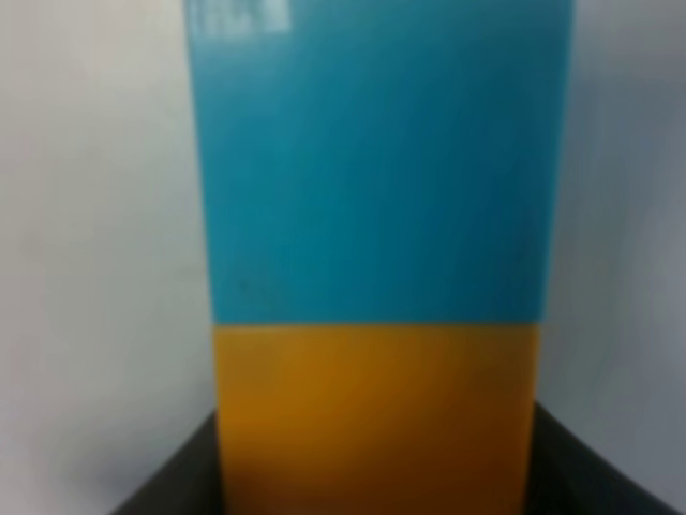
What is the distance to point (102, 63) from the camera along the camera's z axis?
10.2 centimetres

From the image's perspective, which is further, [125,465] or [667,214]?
[667,214]

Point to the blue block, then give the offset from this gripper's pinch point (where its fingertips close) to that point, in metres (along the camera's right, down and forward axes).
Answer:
(375, 161), offset (0.001, -0.041, -0.048)

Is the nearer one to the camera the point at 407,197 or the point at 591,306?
the point at 407,197

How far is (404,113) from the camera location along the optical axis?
7.1 centimetres

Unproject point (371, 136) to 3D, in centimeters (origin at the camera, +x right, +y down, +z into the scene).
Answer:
(0.3, -1.3, 7.2)

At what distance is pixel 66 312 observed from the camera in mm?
117

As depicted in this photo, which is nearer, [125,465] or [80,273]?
[125,465]

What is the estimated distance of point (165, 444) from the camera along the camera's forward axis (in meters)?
0.100

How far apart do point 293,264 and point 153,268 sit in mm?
47

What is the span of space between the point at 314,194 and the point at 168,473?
50mm

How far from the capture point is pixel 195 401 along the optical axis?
12.4 centimetres

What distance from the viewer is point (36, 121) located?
4.12 inches

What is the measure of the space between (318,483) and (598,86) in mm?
74

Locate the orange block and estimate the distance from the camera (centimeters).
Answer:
[375, 417], 8.3 centimeters

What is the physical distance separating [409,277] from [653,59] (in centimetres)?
5.9

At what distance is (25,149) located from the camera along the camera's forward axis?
106 millimetres

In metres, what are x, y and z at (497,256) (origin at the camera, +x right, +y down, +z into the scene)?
(0.018, 0.000, 0.076)

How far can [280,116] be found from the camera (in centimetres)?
7.1
